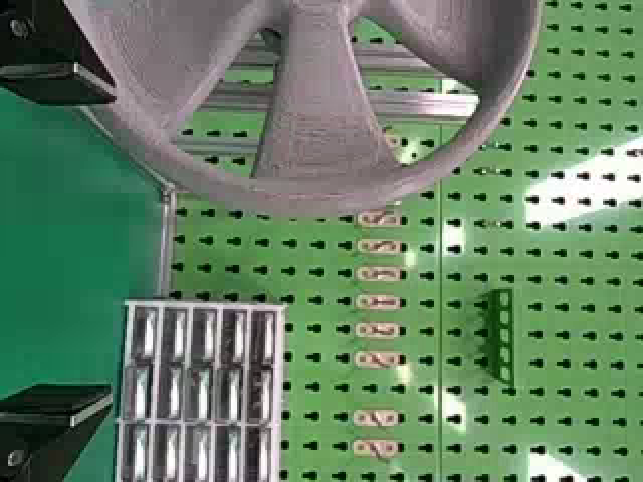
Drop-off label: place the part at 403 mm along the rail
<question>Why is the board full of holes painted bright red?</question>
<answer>The board with the holes is actually green, not red.</answer>
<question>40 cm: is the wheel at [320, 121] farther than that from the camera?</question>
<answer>no</answer>
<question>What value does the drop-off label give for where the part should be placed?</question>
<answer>403 mm</answer>
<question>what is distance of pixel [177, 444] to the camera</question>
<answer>58.9 cm</answer>
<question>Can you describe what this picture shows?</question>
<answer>A large grey spoked wheel is in front of a green board full of small holes, with a silver gridded item at the lower left, a column of small beige pieces, a small green part on the right, and two black gripper fingers at the left edge.</answer>
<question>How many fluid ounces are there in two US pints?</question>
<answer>Two US pints contain 32 US fluid ounces.</answer>
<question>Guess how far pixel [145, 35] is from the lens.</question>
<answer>24.3 cm</answer>
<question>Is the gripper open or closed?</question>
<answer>The gripper is open, with its two black fingers well apart.</answer>
